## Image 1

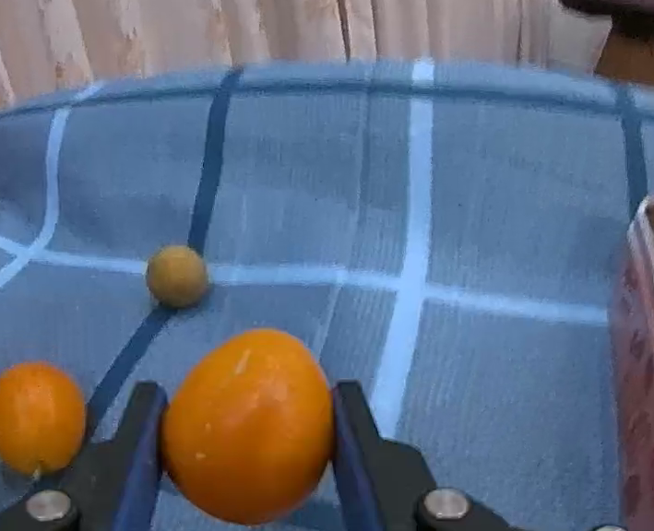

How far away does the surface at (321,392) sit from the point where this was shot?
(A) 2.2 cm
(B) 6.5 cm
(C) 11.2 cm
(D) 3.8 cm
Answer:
(C) 11.2 cm
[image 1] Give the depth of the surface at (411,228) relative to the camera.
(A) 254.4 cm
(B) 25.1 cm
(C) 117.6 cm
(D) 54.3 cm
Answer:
(B) 25.1 cm
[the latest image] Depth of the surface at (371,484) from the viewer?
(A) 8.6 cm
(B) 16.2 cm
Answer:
(A) 8.6 cm
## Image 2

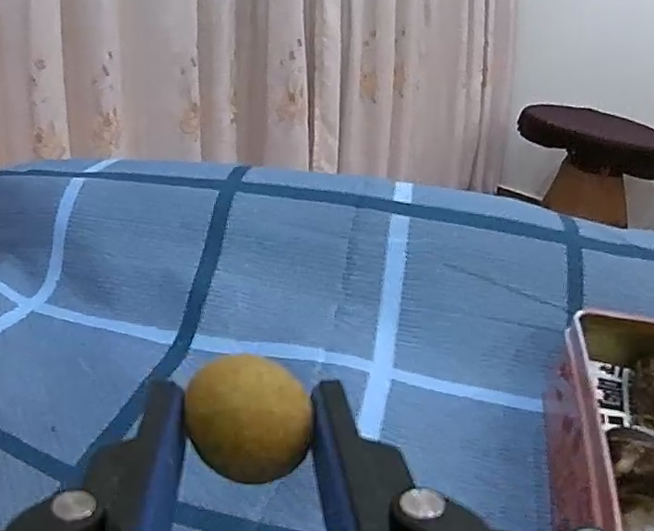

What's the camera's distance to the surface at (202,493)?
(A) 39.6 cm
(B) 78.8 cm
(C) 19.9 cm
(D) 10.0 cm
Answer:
(C) 19.9 cm
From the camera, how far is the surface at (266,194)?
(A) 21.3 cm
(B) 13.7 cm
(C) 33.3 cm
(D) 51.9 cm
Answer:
(C) 33.3 cm
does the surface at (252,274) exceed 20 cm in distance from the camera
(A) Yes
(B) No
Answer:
(A) Yes
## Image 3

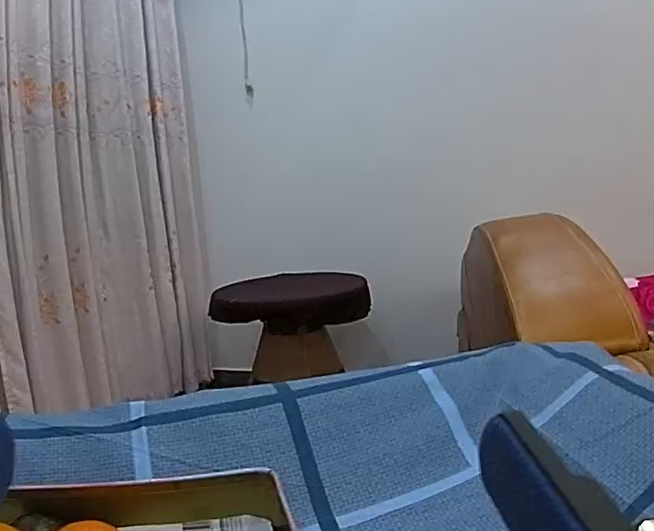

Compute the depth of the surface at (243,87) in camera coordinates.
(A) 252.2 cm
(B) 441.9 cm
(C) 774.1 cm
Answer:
(A) 252.2 cm
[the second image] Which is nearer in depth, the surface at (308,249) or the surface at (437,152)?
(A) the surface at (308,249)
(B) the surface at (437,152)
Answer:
(A) the surface at (308,249)
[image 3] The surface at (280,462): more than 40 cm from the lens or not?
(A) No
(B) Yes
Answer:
(A) No
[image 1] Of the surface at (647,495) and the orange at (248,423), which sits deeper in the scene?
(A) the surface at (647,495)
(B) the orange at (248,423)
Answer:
(A) the surface at (647,495)
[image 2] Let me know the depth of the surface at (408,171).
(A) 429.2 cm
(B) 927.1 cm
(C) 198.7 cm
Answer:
(C) 198.7 cm
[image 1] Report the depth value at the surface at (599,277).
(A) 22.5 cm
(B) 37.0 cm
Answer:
(A) 22.5 cm
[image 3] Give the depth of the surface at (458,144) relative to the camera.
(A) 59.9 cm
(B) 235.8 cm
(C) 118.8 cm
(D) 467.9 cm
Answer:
(B) 235.8 cm
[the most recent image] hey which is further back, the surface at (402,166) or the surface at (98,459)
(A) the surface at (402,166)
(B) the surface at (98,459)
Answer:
(A) the surface at (402,166)
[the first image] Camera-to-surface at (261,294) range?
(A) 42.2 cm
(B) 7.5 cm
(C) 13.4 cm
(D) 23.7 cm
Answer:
(D) 23.7 cm
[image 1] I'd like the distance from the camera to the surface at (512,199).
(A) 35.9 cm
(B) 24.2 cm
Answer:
(B) 24.2 cm
